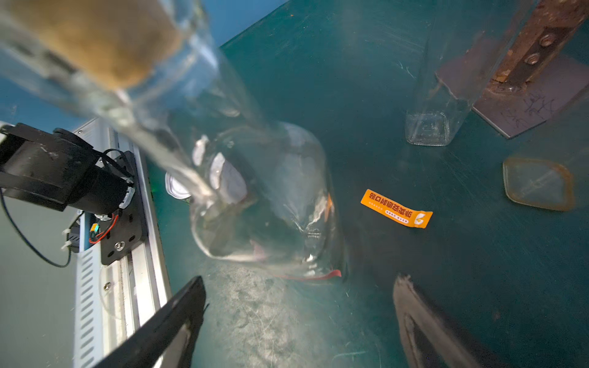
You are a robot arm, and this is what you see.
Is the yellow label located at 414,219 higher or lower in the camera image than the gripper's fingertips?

higher

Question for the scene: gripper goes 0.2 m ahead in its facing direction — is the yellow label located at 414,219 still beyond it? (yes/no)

no

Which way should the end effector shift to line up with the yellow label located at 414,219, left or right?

right

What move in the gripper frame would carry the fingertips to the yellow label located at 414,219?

right 0.140 m, down 0.065 m and forward 0.134 m

